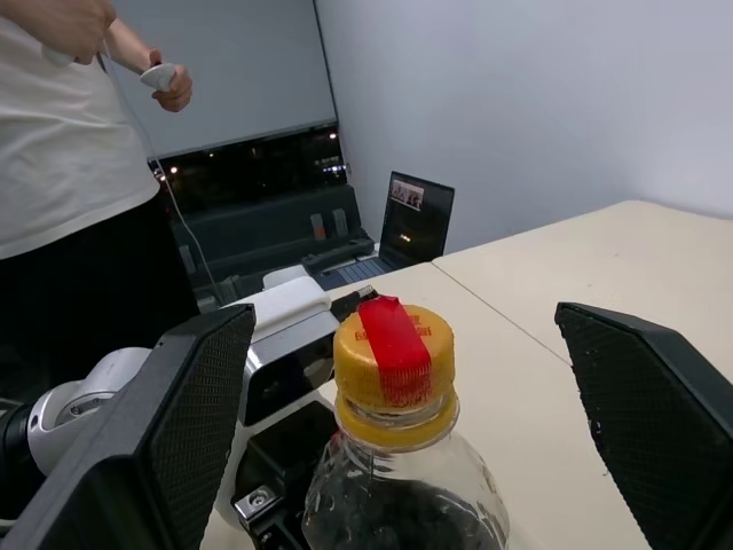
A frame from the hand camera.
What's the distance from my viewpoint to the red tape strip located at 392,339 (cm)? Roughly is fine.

Approx. 10 cm

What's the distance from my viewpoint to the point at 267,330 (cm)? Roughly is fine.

Approx. 15 cm

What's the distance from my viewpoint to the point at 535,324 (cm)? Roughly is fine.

Approx. 47 cm

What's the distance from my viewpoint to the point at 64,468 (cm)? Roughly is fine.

Approx. 6 cm

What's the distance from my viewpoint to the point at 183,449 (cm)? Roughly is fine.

Approx. 7 cm

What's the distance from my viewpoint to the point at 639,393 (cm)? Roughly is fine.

Approx. 7 cm

